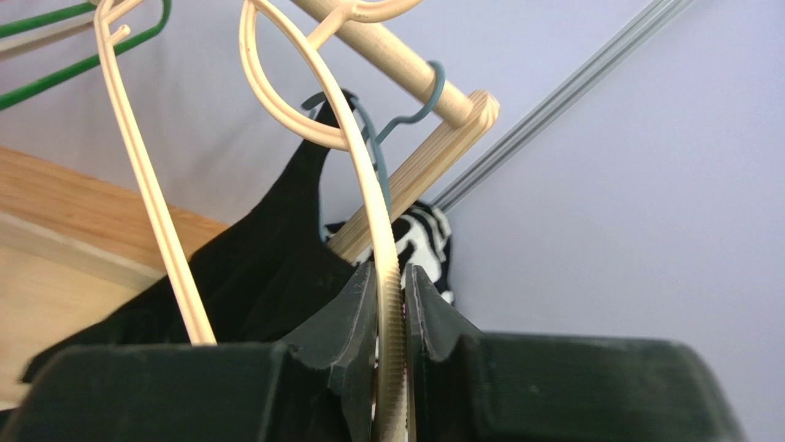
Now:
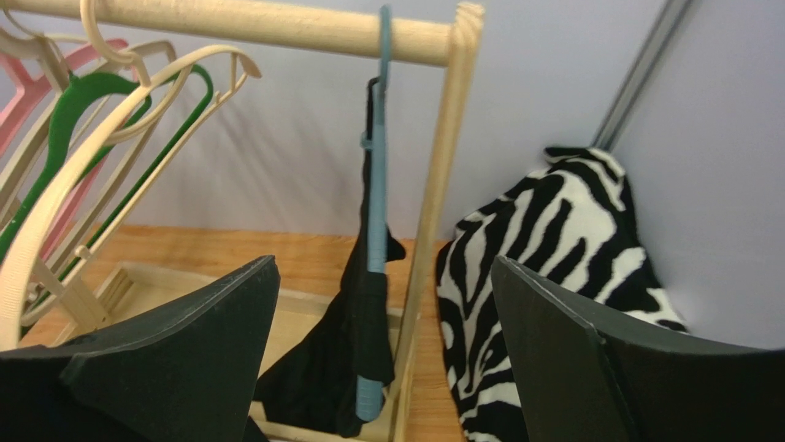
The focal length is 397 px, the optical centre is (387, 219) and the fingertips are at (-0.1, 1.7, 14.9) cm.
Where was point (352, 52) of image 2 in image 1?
[403, 84]
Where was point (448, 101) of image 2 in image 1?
[449, 154]
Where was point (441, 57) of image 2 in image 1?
[460, 122]
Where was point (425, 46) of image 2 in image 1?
[455, 110]
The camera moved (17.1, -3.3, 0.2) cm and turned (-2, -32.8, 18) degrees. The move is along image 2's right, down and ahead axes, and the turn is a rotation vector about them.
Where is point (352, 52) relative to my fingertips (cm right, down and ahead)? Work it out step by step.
In image 1: (403, 84)
Lens distortion: small
With the camera's turn undone = (403, 84) rotated by (2, 32.8, -18) degrees = (603, 4)
Disparity in x = 603 - 352 = 251 px
Pixels from centre = 603 - 387 = 216 px
Depth = (focal length × move right - pixels from centre × move ahead) / disparity = (397 × 17.1 - 216 × 0.2) / 251 = (6788.7 - 43.2) / 251 = 6745.5 / 251 = 26.9 cm
Right of the camera = (x - centre x) × depth / focal length = (352 - 387) × 26.9 / 397 = -2.4 cm
Down from the camera = (y - centre y) × depth / focal length = (52 - 219) × 26.9 / 397 = -11.3 cm
From the fingertips = (right, down, depth) - fingertips = (-2.4, -11.3, 26.9) - (-0.1, 1.7, 14.9) = (-2.3, -13.0, 12.0) cm
Would closing now pinch that exact spot? no
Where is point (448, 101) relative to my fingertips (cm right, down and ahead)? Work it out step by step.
In image 1: (449, 154)
Lens distortion: small
With the camera's turn undone = (449, 154) rotated by (2, 32.8, -18) degrees = (699, 54)
Disparity in x = 699 - 448 = 251 px
Pixels from centre = 699 - 387 = 312 px
Depth = (focal length × move right - pixels from centre × move ahead) / disparity = (397 × 17.1 - 312 × 0.2) / 251 = (6788.7 - 62.4) / 251 = 6726.3 / 251 = 26.8 cm
Right of the camera = (x - centre x) × depth / focal length = (448 - 387) × 26.8 / 397 = 4.1 cm
Down from the camera = (y - centre y) × depth / focal length = (101 - 219) × 26.8 / 397 = -8.0 cm
From the fingertips = (right, down, depth) - fingertips = (4.1, -8.0, 26.8) - (-0.1, 1.7, 14.9) = (4.2, -9.7, 11.9) cm
Would closing now pinch that exact spot? no
